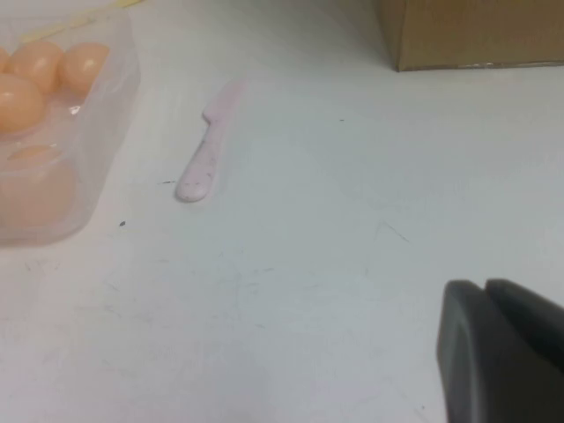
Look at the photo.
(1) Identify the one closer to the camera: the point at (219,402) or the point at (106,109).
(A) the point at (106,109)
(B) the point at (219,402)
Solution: B
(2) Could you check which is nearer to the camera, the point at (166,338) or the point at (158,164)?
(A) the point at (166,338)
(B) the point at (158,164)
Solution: A
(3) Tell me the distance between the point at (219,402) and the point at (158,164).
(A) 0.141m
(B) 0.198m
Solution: B
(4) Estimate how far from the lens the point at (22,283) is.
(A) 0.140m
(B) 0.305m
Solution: B
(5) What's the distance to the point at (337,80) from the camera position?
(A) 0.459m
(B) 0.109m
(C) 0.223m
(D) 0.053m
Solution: A
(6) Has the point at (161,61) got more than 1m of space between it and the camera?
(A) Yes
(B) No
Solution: B
